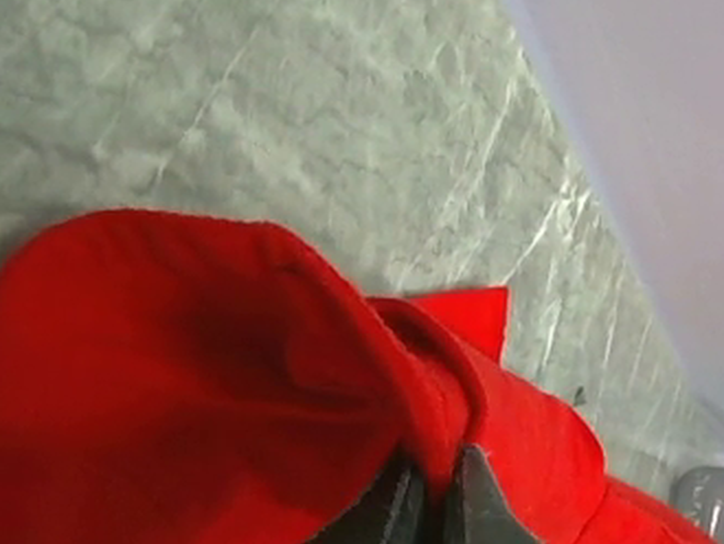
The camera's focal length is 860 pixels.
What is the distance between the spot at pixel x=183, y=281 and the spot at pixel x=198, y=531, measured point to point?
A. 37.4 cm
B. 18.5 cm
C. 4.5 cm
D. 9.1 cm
C
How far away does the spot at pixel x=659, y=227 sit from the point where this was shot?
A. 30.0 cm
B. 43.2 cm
B
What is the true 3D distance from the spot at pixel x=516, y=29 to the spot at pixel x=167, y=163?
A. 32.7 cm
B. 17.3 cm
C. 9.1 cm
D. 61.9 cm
B
